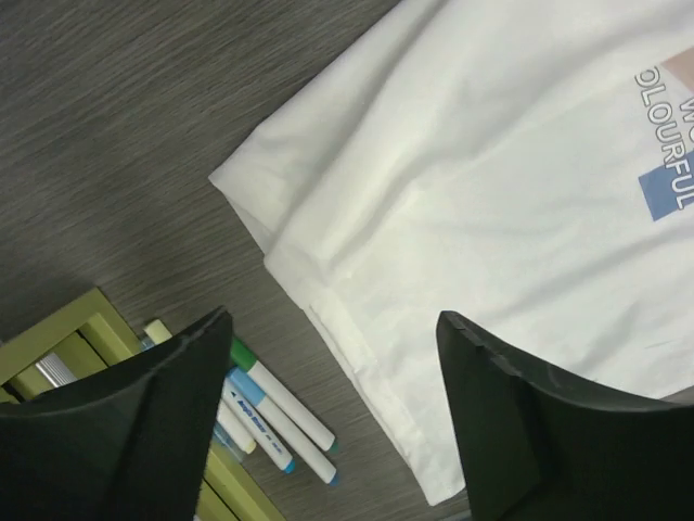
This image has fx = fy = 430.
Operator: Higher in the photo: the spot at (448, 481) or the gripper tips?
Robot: the gripper tips
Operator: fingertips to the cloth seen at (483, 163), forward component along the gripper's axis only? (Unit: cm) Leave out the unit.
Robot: 13.2
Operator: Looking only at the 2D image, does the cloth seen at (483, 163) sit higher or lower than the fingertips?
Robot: higher
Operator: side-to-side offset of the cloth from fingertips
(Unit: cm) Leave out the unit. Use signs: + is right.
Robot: 8.8
